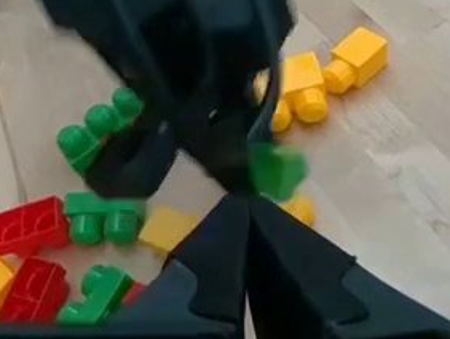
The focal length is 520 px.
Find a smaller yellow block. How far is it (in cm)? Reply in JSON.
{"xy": [169, 224], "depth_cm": 39.9}
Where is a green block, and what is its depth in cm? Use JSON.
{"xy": [106, 280], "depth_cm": 38.5}
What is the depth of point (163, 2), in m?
0.239
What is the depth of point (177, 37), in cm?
24.6
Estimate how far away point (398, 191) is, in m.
0.398
